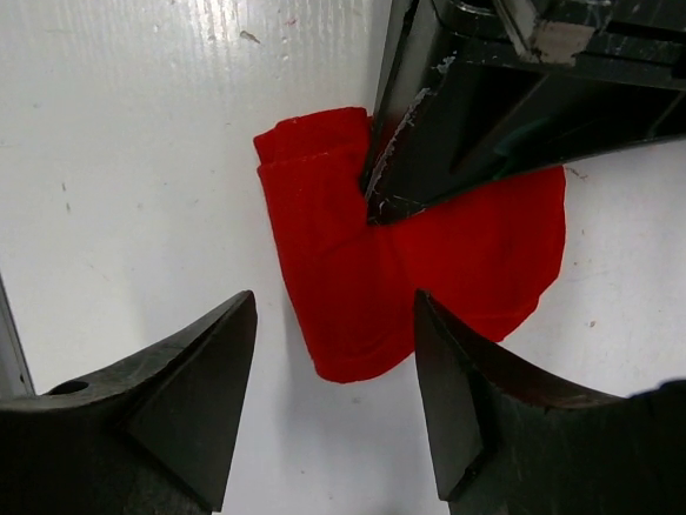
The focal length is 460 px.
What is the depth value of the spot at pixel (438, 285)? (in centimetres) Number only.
17.1
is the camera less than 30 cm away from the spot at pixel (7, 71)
Yes.
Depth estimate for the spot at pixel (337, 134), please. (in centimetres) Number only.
14.4
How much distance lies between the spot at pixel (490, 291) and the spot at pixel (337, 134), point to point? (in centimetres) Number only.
8.1
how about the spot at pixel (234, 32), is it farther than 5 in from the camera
Yes.
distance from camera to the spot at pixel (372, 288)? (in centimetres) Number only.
16.2
